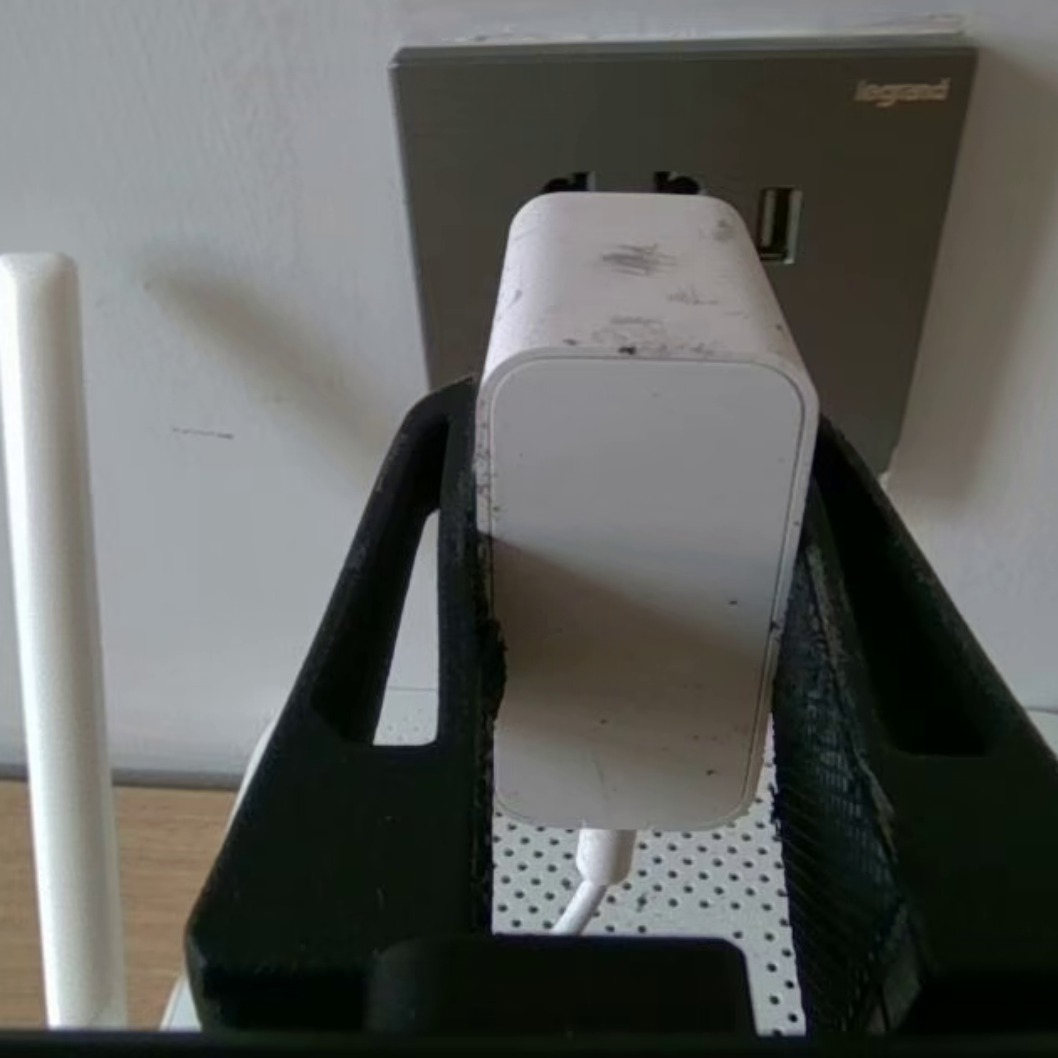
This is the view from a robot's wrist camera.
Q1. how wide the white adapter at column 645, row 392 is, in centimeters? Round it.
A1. 3 cm

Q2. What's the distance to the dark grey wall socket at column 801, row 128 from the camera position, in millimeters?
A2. 155 mm

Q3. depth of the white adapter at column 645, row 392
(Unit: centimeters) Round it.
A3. 9 cm

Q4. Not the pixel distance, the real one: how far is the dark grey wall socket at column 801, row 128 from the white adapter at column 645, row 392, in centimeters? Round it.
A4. 8 cm

